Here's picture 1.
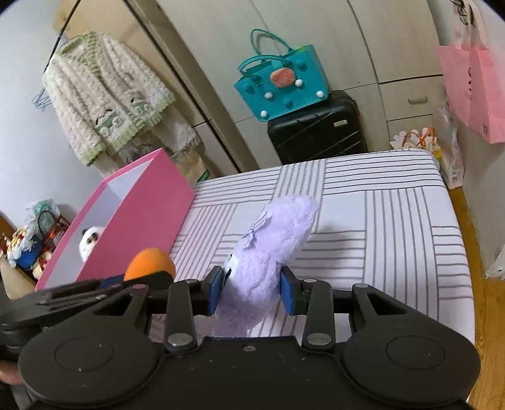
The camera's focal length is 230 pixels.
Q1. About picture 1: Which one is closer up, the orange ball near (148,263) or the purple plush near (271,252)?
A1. the purple plush

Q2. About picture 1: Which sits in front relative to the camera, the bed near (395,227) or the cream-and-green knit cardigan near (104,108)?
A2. the bed

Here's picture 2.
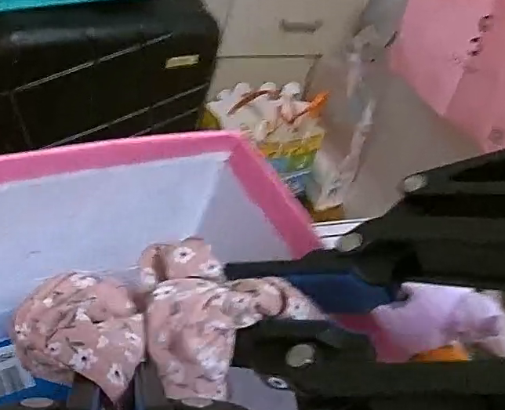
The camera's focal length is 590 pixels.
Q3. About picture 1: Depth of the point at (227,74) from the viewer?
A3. about 89.3 cm

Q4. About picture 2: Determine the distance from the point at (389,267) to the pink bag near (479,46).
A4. about 88.8 cm

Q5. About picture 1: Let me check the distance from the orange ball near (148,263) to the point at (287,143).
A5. about 77.8 cm

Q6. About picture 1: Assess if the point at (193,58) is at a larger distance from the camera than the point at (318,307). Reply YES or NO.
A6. YES

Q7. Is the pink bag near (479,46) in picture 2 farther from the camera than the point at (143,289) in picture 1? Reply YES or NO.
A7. YES

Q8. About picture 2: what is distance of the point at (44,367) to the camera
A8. about 13.7 cm

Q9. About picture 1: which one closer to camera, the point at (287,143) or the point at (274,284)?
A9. the point at (274,284)

